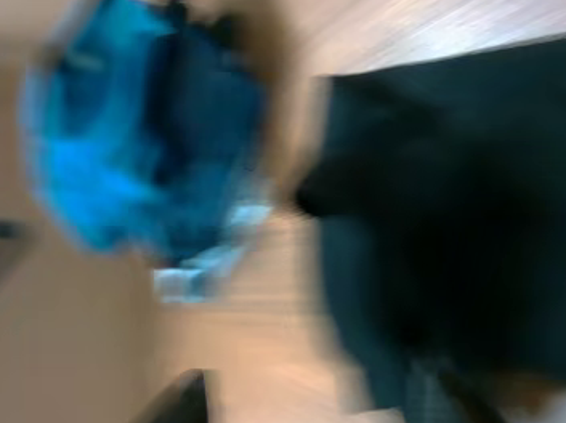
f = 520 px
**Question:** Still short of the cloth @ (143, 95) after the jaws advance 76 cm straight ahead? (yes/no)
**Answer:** no

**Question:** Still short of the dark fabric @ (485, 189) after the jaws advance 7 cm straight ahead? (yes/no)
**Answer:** yes

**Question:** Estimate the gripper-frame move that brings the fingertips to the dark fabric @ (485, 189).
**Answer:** It's 7.6 cm right, 2.8 cm down and 16.5 cm forward.

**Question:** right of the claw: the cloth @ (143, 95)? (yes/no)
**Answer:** no

